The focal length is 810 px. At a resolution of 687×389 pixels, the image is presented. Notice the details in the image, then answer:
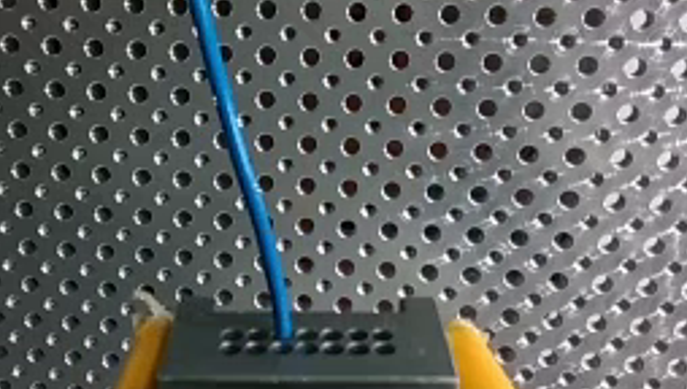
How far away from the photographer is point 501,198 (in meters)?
0.382

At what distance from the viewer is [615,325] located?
15.56 inches

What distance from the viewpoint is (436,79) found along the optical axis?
36.9cm

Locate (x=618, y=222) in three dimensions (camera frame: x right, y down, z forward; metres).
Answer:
(0.125, 0.013, 0.382)

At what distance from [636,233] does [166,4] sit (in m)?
0.238

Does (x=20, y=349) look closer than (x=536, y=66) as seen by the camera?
No

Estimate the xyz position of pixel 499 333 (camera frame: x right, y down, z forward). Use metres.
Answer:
(0.076, 0.068, 0.399)

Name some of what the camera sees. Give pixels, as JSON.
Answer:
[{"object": "connector", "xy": [306, 360]}, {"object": "blue cable", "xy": [220, 98]}]

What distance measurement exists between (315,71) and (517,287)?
140 mm

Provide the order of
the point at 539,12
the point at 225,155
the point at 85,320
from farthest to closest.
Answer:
1. the point at 85,320
2. the point at 225,155
3. the point at 539,12

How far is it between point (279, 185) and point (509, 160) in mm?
107

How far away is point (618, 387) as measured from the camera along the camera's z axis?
0.404 m

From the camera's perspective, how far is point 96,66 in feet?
1.231

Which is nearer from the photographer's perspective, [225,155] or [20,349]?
[225,155]

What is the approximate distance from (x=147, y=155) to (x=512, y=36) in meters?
0.175

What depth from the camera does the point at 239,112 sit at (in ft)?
1.234

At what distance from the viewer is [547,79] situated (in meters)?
0.366

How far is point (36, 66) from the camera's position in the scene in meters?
0.377
